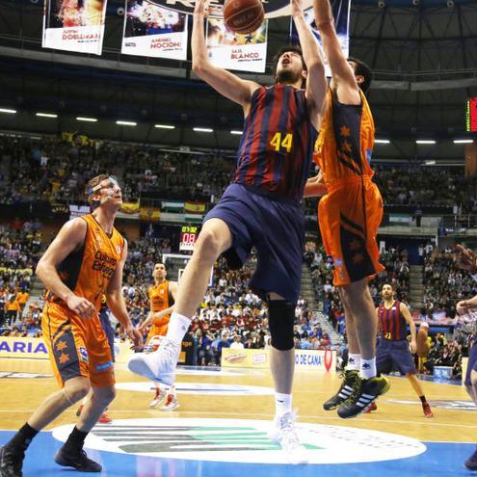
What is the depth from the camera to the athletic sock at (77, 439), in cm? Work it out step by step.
Opposite edges: (84, 430), (72, 451)
True span across the line of sight ~ 19.9 cm
Span in pixels = sqrt((84 - 72)**2 + (451 - 430)**2) = 24 px
Focal length ~ 650 px
Depth = focal length * true span / span in pixels = 650 * 19.9 / 24 = 539.0 cm
